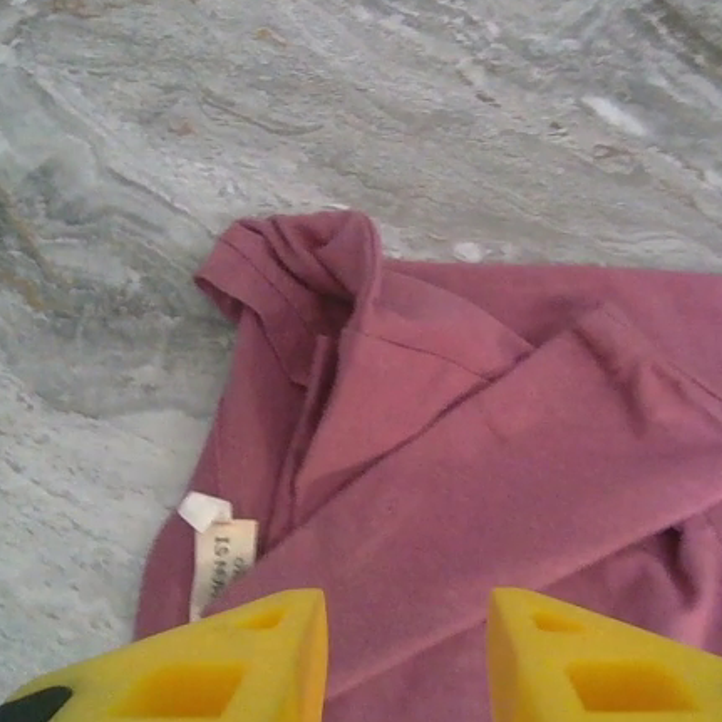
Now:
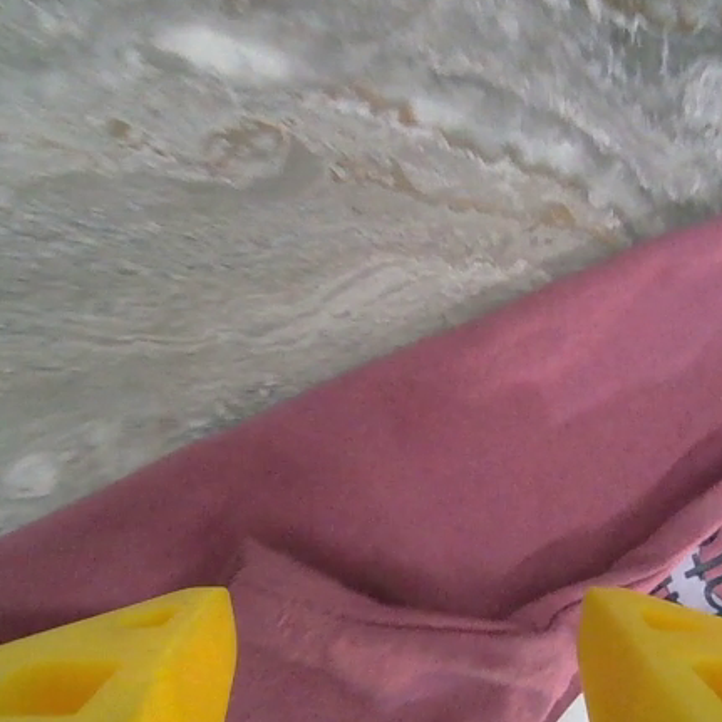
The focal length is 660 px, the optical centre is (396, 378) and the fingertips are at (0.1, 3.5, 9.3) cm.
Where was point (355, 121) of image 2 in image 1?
[673, 167]
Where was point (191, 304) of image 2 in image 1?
[570, 211]
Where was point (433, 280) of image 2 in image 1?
[700, 256]
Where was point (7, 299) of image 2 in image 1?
[482, 172]
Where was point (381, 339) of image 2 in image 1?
[666, 270]
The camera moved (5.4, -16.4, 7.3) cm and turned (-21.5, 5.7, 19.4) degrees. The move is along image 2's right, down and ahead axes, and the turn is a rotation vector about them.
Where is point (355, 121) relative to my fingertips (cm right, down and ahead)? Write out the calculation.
Same point in image 1: (673, 167)
Lens distortion: small
Corrected for the turn = (673, 167) rotated by (21.5, -5.7, -19.4) degrees = (508, -238)
Parallax in y = -238 - 121 = -359 px
Pixels from centre = -238 - 378 = -616 px
Depth = (focal length * move down - pixels from centre * move ahead) / parallax = (660 * (-16.4) - (-616) * 7.3) / (-359) = (-10824 - (-4496.8)) / (-359) = -6327.2 / (-359) = 17.6 cm
Right of the camera = (x - centre x) * depth / focal length = (355 - 396) * 17.6 / 660 = -1.1 cm
Down from the camera = (y - centre y) * depth / focal length = (121 - 378) * 17.6 / 660 = -6.9 cm
From the fingertips = (right, down, depth) - fingertips = (-1.1, -6.9, 17.6) - (0.1, 3.5, 9.3) = (-1.2, -10.4, 8.3) cm
Would the fingertips close on that exact spot? no
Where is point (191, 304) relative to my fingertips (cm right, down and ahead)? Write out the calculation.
Same point in image 1: (570, 211)
Lens distortion: small
Corrected for the turn = (570, 211) rotated by (21.5, -5.7, -19.4) degrees = (406, -136)
Parallax in y = -136 - 304 = -440 px
Pixels from centre = -136 - 378 = -514 px
Depth = (focal length * move down - pixels from centre * move ahead) / parallax = (660 * (-16.4) - (-514) * 7.3) / (-440) = (-10824 - (-3752.2)) / (-440) = -7071.8 / (-440) = 16.1 cm
Right of the camera = (x - centre x) * depth / focal length = (191 - 396) * 16.1 / 660 = -5.0 cm
Down from the camera = (y - centre y) * depth / focal length = (304 - 378) * 16.1 / 660 = -1.8 cm
From the fingertips = (right, down, depth) - fingertips = (-5.0, -1.8, 16.1) - (0.1, 3.5, 9.3) = (-5.1, -5.3, 6.8) cm
Would the fingertips close on that exact spot? no
